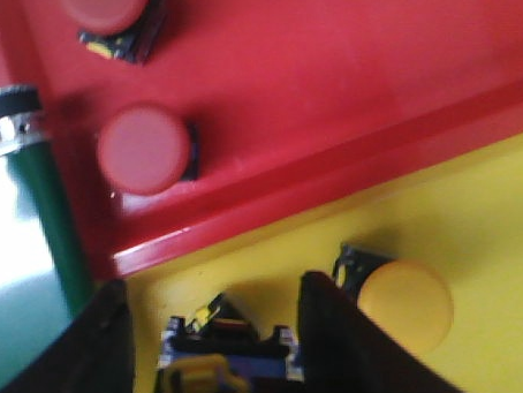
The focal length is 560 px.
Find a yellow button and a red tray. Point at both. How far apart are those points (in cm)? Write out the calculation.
Yellow button: at (404, 297), depth ≈ 23.3 cm
Red tray: at (348, 46), depth ≈ 31.2 cm
Gap in the image plane ≈ 12.0 cm
Depth gap = 31.2 - 23.3 = 7.9 cm
Straight-line distance = sqrt(gap in the image plane^2 + depth gap^2) = sqrt(12.0^2 + 7.9^2) = 14.4 cm
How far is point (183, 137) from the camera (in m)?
0.23
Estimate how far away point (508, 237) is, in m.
0.31
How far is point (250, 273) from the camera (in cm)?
31.0
